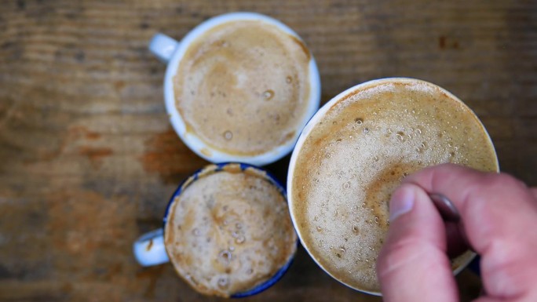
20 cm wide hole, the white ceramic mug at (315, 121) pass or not Yep
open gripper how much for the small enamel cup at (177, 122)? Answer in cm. Around 7.9 cm
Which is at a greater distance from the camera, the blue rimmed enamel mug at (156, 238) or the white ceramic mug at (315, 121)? The blue rimmed enamel mug
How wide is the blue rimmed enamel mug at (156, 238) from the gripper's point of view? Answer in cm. Around 6.5 cm
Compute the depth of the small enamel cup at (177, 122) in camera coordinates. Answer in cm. Around 36.3 cm
